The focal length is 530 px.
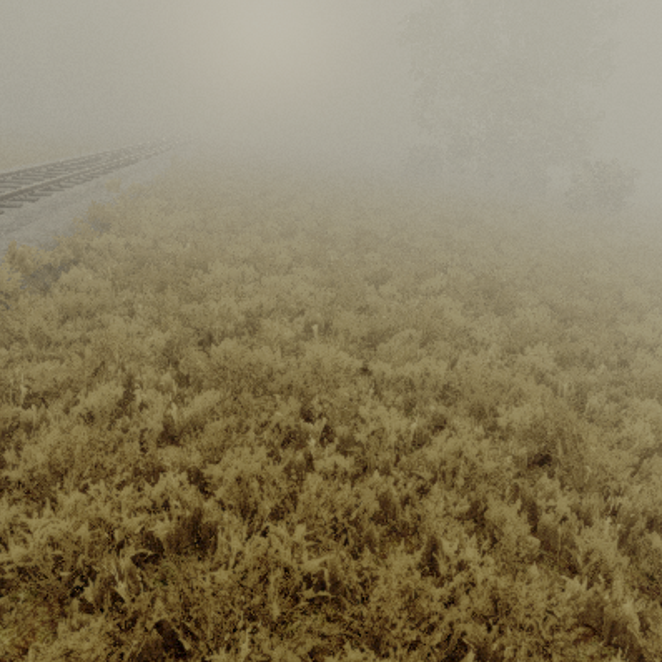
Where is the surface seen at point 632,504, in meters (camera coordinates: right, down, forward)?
(2.72, 1.57, 4.53)

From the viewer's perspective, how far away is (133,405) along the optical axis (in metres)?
5.66

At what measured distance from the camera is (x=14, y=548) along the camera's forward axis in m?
3.49

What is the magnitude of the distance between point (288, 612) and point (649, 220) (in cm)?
3071

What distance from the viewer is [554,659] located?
2.88m

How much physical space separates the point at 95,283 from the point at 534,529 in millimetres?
7500

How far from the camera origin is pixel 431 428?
6.10 m

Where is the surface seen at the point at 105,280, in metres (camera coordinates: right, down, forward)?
(-3.76, -0.83, 9.35)

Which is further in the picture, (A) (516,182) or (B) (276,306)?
(A) (516,182)

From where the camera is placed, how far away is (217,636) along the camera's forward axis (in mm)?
3253

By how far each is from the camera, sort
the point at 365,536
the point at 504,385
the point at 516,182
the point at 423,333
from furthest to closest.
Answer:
the point at 516,182 → the point at 423,333 → the point at 504,385 → the point at 365,536

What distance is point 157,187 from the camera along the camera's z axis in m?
21.0

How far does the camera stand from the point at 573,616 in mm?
3664

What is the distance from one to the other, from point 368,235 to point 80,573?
456 inches

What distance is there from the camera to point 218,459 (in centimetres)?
491

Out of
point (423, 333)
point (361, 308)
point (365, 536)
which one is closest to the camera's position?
point (365, 536)

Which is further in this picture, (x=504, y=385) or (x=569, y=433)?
(x=504, y=385)

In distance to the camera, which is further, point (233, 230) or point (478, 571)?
point (233, 230)

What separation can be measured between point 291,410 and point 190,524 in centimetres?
153
